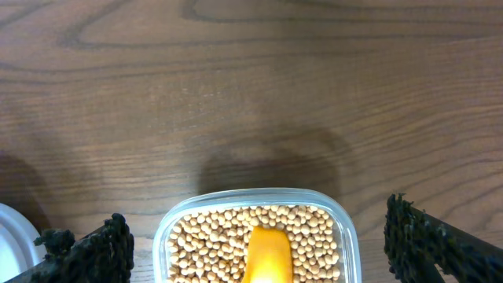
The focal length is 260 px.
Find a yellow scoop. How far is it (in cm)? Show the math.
Location: (269, 256)
Opposite edges: (247, 255), (290, 255)
Size in pixels = 290 − 247 = 43 px
Actual size ≈ 3.3 cm
Distance from the camera = focal length × actual size / size in pixels = 260 × 3.3 / 43 = 20.0 cm
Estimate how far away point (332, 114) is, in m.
0.261
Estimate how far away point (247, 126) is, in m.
0.267
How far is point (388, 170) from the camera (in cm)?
26.0
